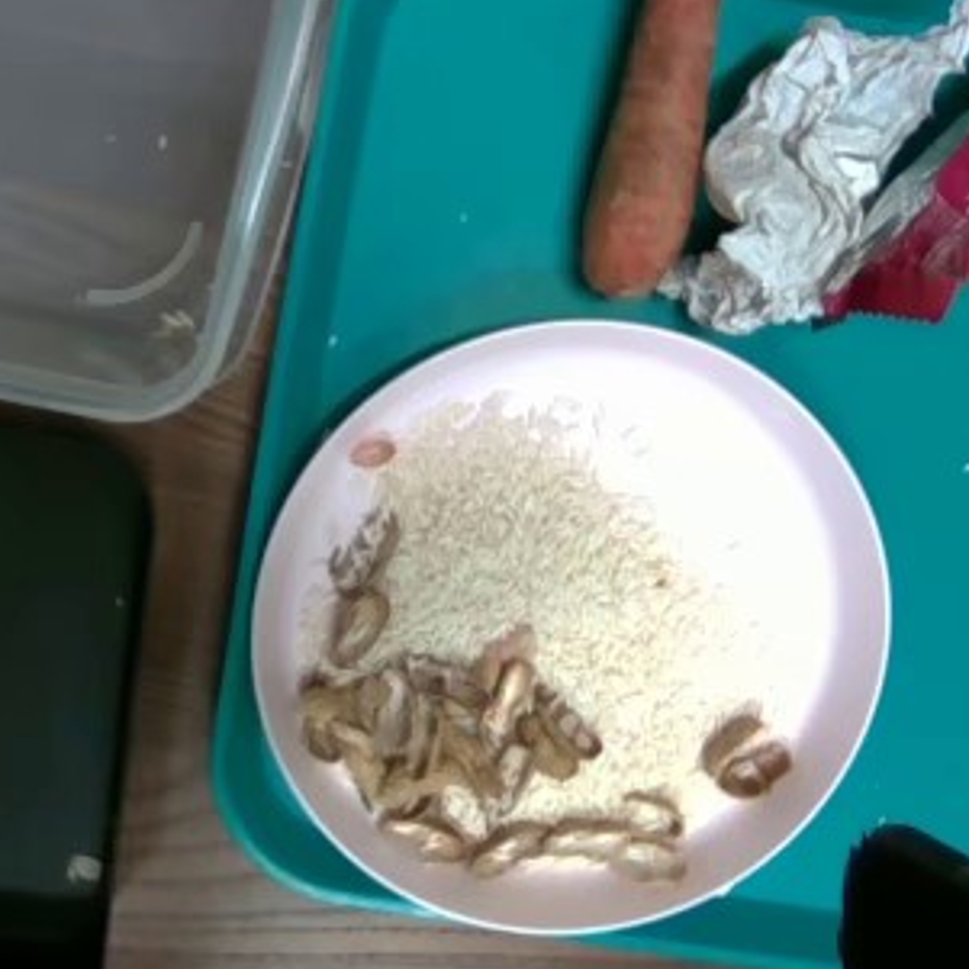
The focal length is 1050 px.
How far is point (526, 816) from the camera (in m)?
0.324
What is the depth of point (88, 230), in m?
0.297
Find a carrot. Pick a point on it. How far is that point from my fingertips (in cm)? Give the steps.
Where the fingertips would meet: pixel (339, 866), depth ≈ 9.5 cm
Carrot: pixel (645, 188), depth ≈ 27.4 cm
Ahead = object depth − fingertip depth = 27.4 − 9.5 = 17.9 cm
Right of the fingertips ≈ 7.8 cm
Down from the fingertips ≈ -11.4 cm
Straight-line distance = √(ahead² + right² + down²) = √(17.9² + 7.8² + (-11.4)²) = 22.6 cm
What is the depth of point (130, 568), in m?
0.316
